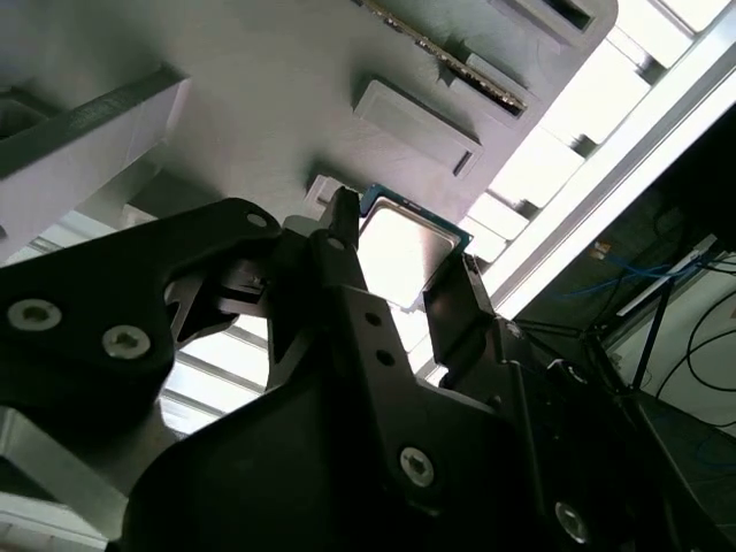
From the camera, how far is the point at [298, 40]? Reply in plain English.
In this image, the depth of the point at [298, 40] is roughly 18.6 centimetres.
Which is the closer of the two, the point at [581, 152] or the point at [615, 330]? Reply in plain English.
Between the point at [615, 330] and the point at [581, 152], the nearer to the camera turns out to be the point at [581, 152].
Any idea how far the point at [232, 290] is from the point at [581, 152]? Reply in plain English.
A string stretched from the point at [232, 290] to the point at [581, 152] would measure 18.7 centimetres.
